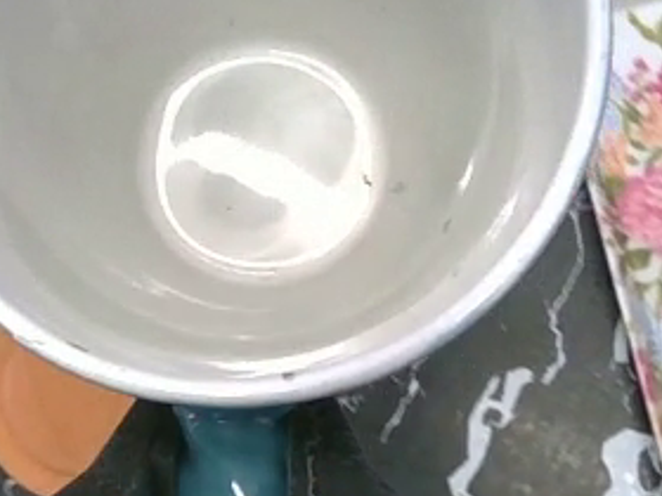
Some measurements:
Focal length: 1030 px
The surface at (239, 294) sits 14.4 cm from the camera.
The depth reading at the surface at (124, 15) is 13.8 cm.
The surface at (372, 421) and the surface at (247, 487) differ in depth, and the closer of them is the surface at (247, 487).
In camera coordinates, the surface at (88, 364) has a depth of 10.5 cm.
